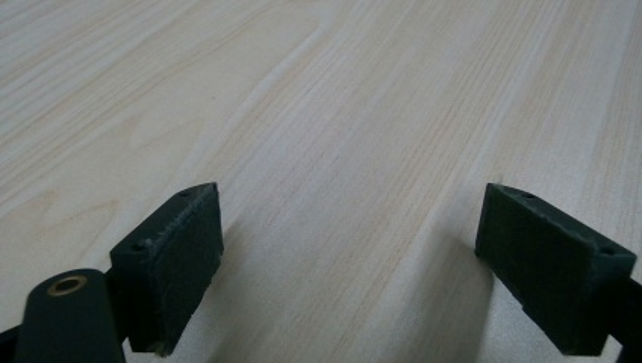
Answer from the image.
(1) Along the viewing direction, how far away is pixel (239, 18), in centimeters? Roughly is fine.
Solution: 16 centimetres
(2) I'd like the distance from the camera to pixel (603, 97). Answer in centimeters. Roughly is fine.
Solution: 13 centimetres
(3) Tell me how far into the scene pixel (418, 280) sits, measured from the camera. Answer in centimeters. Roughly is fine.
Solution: 10 centimetres
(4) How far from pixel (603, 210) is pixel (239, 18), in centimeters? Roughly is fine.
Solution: 17 centimetres
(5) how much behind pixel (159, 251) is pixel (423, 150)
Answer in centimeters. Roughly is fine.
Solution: 6 centimetres
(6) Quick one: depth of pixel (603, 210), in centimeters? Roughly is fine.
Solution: 11 centimetres
